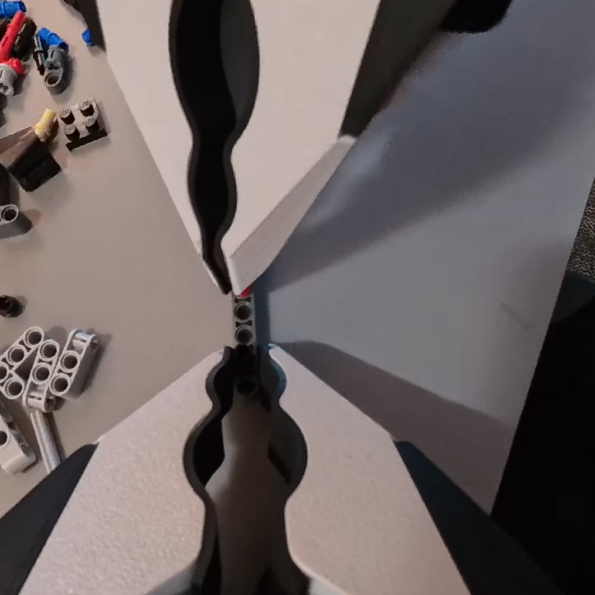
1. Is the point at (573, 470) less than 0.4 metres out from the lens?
yes
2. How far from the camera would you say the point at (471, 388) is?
The depth is 0.148 metres.
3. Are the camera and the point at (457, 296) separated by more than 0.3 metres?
no
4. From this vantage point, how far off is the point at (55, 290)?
The depth is 0.164 metres.
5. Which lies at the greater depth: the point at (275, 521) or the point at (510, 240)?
That would be the point at (510, 240).
